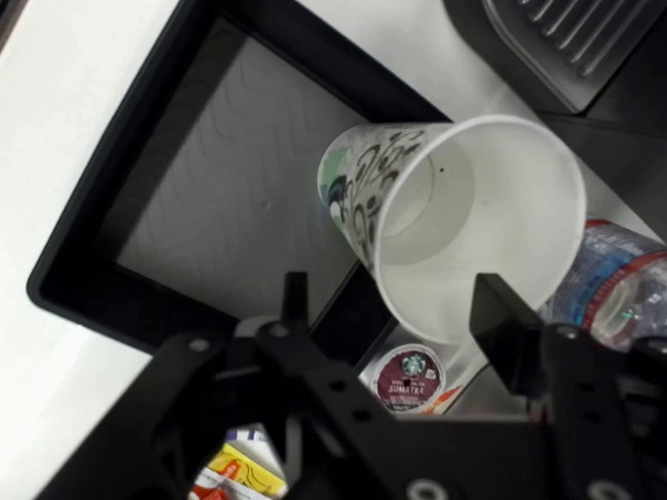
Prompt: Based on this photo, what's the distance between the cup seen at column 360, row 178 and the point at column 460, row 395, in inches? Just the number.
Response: 9.1

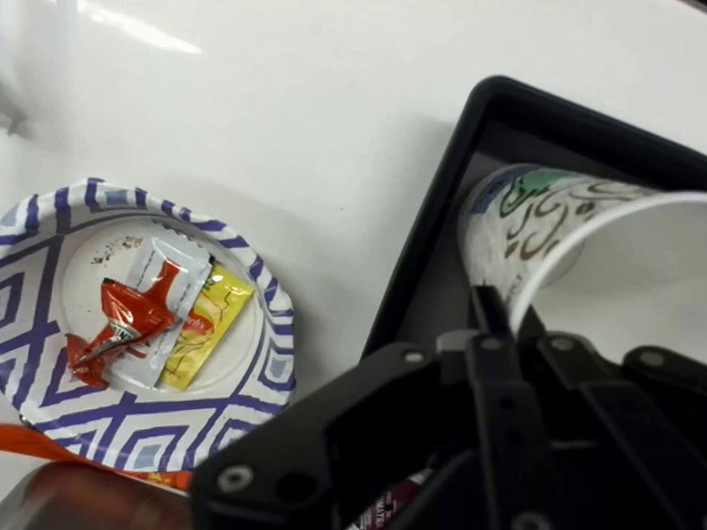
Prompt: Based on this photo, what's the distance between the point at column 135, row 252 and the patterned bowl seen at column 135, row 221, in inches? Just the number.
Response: 0.7

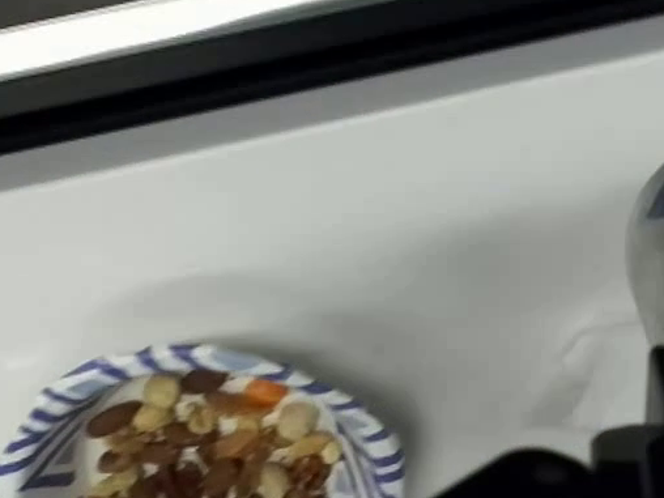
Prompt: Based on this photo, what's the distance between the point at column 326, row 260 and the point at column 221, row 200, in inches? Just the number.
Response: 1.8

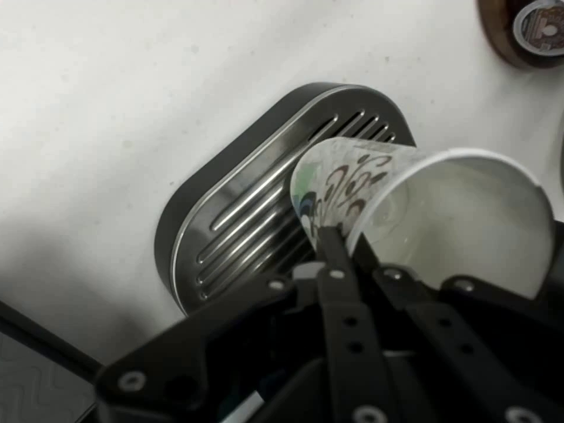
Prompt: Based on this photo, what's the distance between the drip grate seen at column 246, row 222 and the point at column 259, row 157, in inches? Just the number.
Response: 1.6

